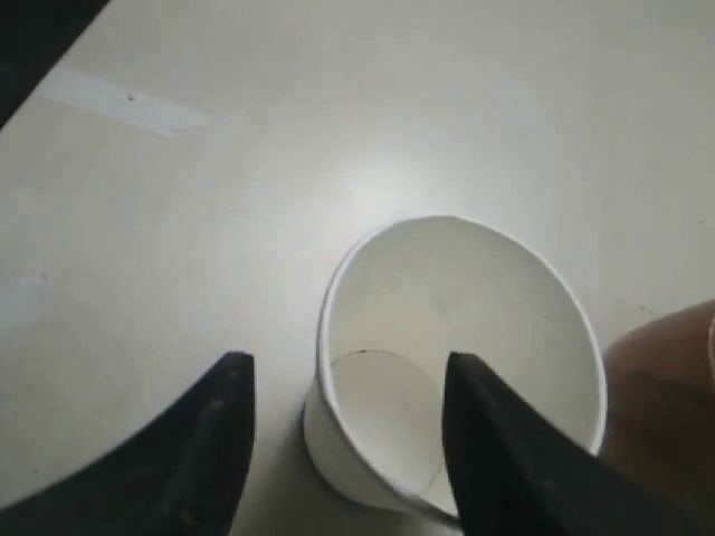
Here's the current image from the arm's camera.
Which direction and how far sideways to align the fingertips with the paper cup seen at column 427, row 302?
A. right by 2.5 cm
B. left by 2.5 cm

A.

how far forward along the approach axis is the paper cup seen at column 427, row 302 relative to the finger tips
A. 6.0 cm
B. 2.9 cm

A.

